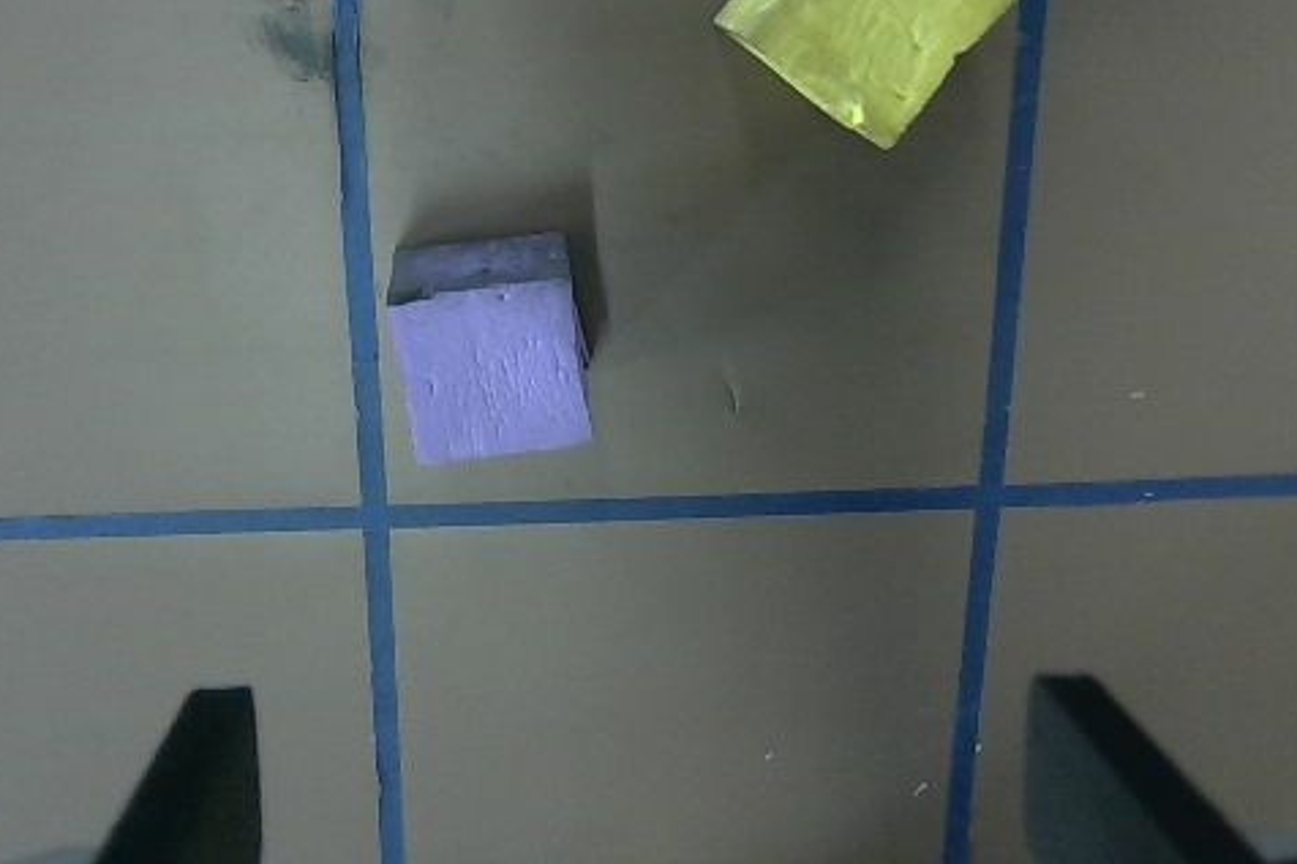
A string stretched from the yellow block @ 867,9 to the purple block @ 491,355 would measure 159mm.
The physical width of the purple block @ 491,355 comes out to 61mm.
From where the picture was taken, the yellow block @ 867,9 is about 381mm away.
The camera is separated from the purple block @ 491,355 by 406mm.
